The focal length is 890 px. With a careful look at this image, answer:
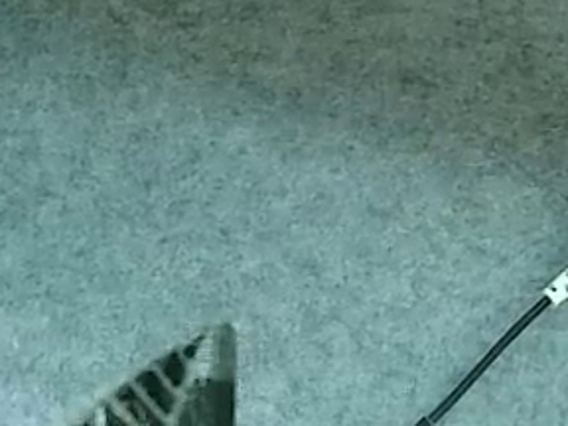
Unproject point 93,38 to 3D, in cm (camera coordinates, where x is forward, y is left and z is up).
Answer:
(37.4, 8.0, 7.3)

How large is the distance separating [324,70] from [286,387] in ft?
0.431

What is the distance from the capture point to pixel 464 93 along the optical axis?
1.184ft

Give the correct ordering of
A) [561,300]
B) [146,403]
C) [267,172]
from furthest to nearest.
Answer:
[267,172], [561,300], [146,403]

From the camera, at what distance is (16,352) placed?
323mm

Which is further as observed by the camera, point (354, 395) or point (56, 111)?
point (56, 111)

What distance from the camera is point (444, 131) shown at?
1.164ft

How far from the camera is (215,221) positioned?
342 mm

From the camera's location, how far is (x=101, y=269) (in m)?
0.335

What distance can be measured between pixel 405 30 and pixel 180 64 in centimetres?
9.5

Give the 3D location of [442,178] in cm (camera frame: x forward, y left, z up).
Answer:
(34.7, -6.2, 1.4)

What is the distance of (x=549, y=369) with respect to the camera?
0.319 metres

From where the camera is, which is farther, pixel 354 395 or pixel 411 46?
pixel 411 46

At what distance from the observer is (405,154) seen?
351 millimetres

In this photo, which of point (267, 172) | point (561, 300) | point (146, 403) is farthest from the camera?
point (267, 172)

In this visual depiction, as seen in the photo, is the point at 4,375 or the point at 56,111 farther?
the point at 56,111

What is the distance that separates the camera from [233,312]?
329 mm

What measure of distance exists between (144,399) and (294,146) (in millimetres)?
250

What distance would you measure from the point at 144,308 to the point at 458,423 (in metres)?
0.120

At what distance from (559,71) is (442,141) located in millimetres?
59

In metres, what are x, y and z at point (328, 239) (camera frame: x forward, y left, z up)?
(0.338, -0.017, -0.010)

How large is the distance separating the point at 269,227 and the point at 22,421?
0.111 m

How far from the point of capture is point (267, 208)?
0.344 m
